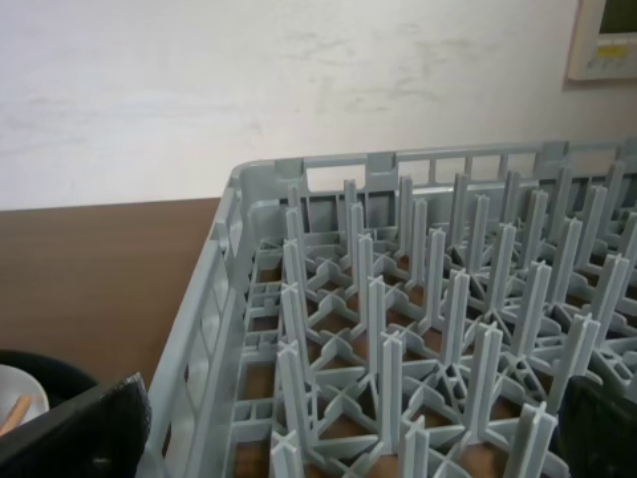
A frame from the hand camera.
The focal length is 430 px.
The surface at (453, 304) vs the surface at (422, 239), which is nearer the lens?
[A] the surface at (453, 304) [B] the surface at (422, 239)
[A]

Is the surface at (159, 229) more distant from the camera than 30 in?
[A] Yes [B] No
[B]

I want to know how far the surface at (441, 418) is from the camera.
[A] 10.6 in [B] 6.8 in
[A]

Say how far the surface at (422, 239) is from the surface at (159, 229).
[A] 8.8 in [B] 13.3 in
[B]

Determine the distance from the surface at (609, 76) to the surface at (441, 418).
[A] 44.3 in [B] 5.0 in [C] 10.3 in [D] 21.4 in
[D]

